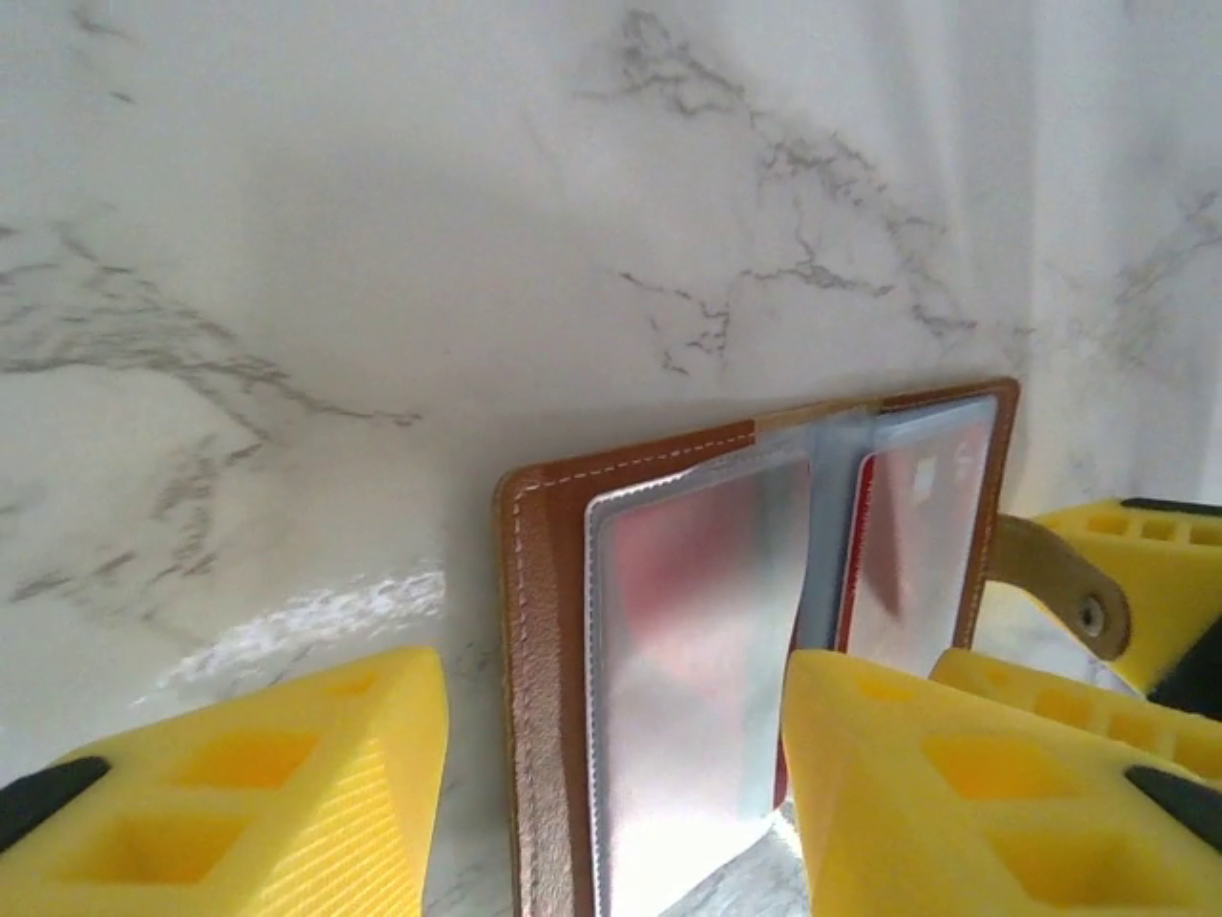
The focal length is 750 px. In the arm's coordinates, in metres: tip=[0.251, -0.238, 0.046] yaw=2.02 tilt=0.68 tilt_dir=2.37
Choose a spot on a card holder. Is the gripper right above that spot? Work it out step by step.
Card holder: at (669, 629)
Going straight down, the gripper lands at: (502, 597)
Error right in the image ≈ 0.029 m
Error up in the image ≈ -0.013 m
Image right, in the arm's axes = (cos(yaw), sin(yaw)) = (cos(2.02), sin(2.02)) = (-0.434, 0.901)
Image up, in the arm's axes = (-sin(yaw), cos(yaw)) = (-0.901, -0.434)
Move = error right * image right + error up * image up = 0.029 * (-0.434, 0.901) + (-0.013) * (-0.901, -0.434) = (-0.001, 0.032) m
Target = tip + move = (0.251, -0.238) + (-0.001, 0.032) = (0.250, -0.206) m
Length of the move = sqrt((-0.001)^2 + 0.032^2) = 0.032 m
Lined up (within 0.02 m)? 0.032 >= 0.02, so no
